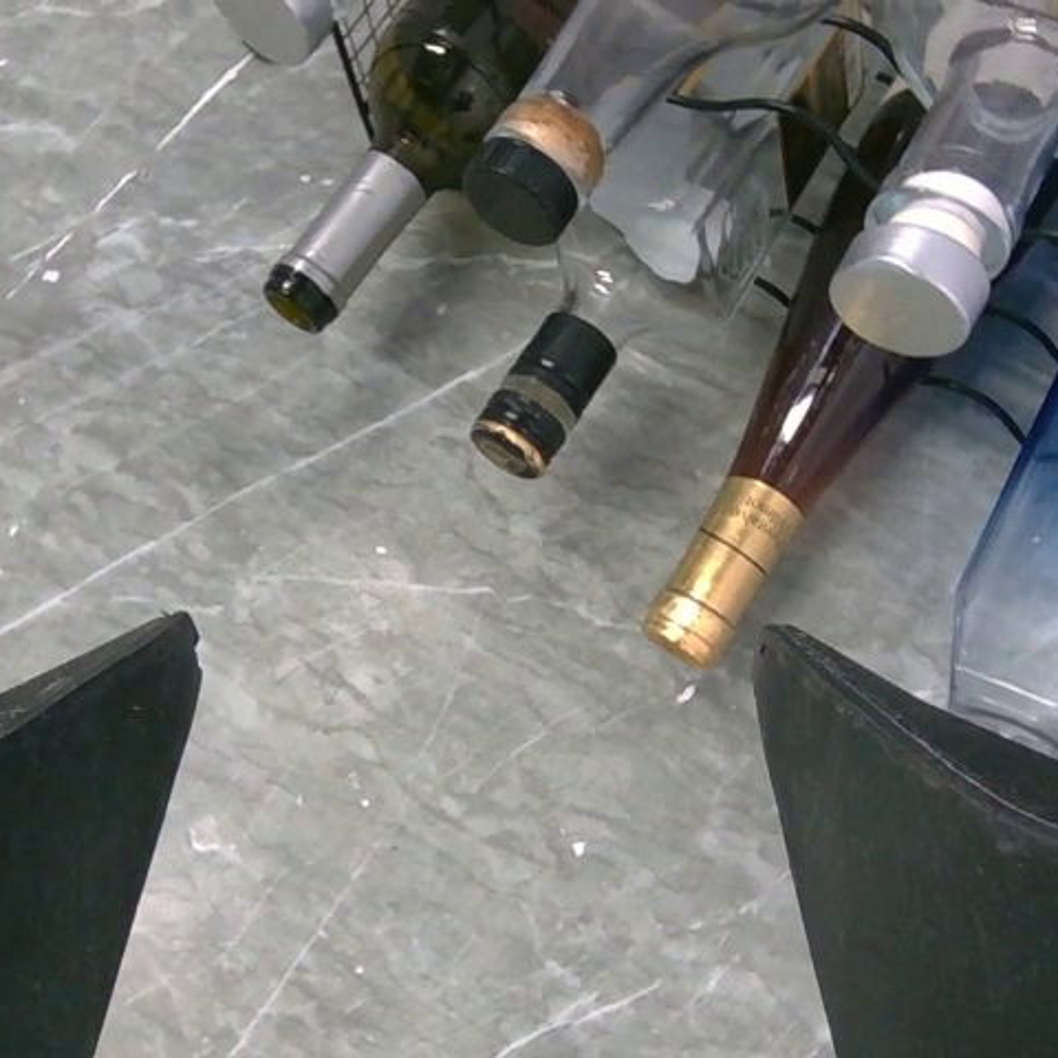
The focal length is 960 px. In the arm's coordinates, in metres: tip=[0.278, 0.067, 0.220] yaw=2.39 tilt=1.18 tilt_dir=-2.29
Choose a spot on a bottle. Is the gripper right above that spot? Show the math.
Bottle: pixel (459, 45)
Going straight down, the gripper lands at: (536, 752)
Error right in the picture ≈ -0.025 m
Error up in the picture ≈ 0.253 m
Picture right, in the arm's axes = (cos(yaw), sin(yaw)) = (cos(2.39), sin(2.39)) = (-0.731, 0.683)
Picture up, in the arm's axes = (-sin(yaw), cos(yaw)) = (-0.683, -0.731)
Move = error right × picture right + error up × picture up = -0.025 × (-0.731, 0.683) + 0.253 × (-0.683, -0.731) = (-0.155, -0.202) m
Goal = tip + move = (0.278, 0.067) + (-0.155, -0.202) = (0.123, -0.135) m
Length of the move = √((-0.155)² + (-0.202)²) = 0.255 m
Lined up (within 0.02 m)? 0.255 ≥ 0.02, so no
